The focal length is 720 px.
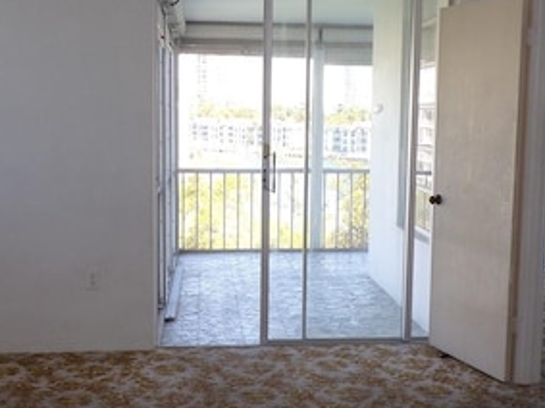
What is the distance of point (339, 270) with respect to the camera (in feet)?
15.6

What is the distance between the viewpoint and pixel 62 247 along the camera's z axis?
446 cm

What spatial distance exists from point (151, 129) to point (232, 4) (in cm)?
232

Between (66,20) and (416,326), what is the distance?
2.96 meters

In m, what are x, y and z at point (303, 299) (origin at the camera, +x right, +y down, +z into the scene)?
(0.20, 0.62, 4.73)

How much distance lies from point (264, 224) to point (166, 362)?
103 centimetres

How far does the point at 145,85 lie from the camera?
4395 millimetres

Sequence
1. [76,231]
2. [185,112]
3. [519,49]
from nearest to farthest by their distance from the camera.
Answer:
1. [519,49]
2. [76,231]
3. [185,112]

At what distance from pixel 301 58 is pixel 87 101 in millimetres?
1328

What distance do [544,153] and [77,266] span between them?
9.23ft

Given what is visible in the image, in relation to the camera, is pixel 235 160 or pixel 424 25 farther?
pixel 235 160

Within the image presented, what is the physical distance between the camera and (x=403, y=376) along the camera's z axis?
4.12 m

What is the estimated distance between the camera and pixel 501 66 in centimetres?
388

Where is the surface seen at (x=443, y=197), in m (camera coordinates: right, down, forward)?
(1.05, -0.04, 4.40)

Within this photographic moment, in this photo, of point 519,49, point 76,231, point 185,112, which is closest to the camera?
point 519,49

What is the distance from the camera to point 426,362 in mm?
4347

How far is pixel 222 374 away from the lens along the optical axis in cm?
415

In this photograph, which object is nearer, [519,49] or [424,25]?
[519,49]

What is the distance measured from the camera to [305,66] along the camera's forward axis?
445 centimetres

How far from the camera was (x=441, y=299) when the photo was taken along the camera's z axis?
14.6ft

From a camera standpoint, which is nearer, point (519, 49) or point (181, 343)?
point (519, 49)

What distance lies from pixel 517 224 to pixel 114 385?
2.36 metres

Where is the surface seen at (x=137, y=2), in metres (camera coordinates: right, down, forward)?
(-0.81, -1.21, 4.34)
